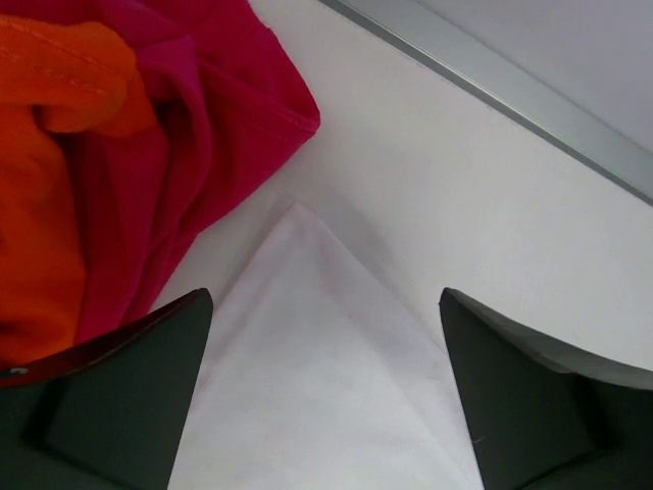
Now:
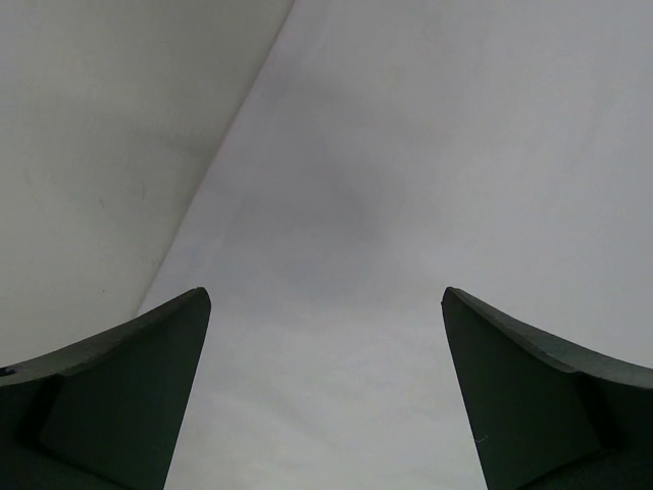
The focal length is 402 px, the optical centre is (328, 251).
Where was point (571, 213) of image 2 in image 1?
out of view
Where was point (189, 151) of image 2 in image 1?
out of view
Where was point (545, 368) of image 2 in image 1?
on the gripper
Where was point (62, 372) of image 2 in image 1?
on the gripper
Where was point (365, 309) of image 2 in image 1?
out of view
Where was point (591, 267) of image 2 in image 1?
out of view
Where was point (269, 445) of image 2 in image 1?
out of view
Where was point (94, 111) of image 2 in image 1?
out of view
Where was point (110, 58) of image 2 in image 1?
out of view
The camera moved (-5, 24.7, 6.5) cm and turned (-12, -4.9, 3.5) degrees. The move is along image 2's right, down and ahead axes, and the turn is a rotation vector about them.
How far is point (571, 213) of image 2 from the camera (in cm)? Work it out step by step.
In image 1: out of view, so can't triangulate
Estimated depth ≈ 20.0 cm
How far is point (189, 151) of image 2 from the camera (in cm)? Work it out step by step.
In image 1: out of view, so can't triangulate
Estimated depth ≈ 18.0 cm
